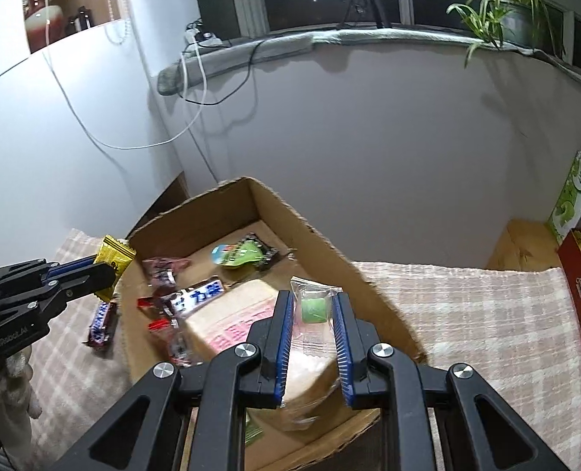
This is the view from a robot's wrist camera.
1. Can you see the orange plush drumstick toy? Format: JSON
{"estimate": false}
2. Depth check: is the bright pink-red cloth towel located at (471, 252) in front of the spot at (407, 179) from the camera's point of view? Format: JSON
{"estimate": null}
3. What's the range from the camera to the green sweet located at (313, 310), in metres? Format: JSON
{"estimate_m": 0.131}
